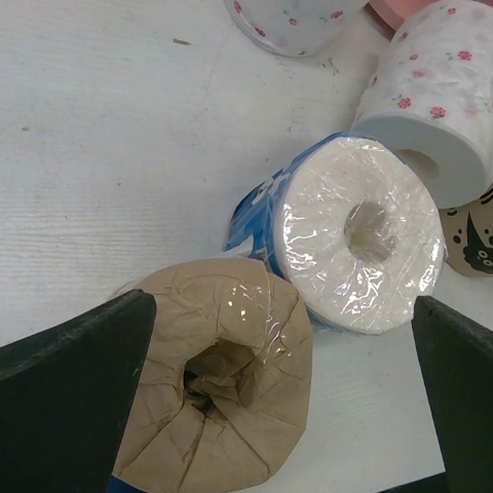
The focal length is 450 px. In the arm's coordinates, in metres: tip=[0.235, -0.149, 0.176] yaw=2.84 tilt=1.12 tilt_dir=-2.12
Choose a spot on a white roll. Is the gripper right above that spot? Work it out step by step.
White roll: pixel (442, 92)
Going straight down, the gripper lands at: (231, 308)
Offset right in the picture ~ 0.140 m
Offset up in the picture ~ 0.144 m
Picture right, in the arm's axes = (cos(yaw), sin(yaw)) = (cos(2.84), sin(2.84)) = (-0.955, 0.297)
Picture up, in the arm's axes = (-sin(yaw), cos(yaw)) = (-0.297, -0.955)
Move = offset right * picture right + offset up * picture up = 0.140 * (-0.955, 0.297) + 0.144 * (-0.297, -0.955) = (-0.176, -0.096) m
Target = tip + move = (0.235, -0.149) + (-0.176, -0.096) = (0.059, -0.245) m
Distance to move = sqrt((-0.176)**2 + (-0.096)**2) = 0.200 m
Lined up (within 0.02 m)? 0.200 >= 0.02, so no
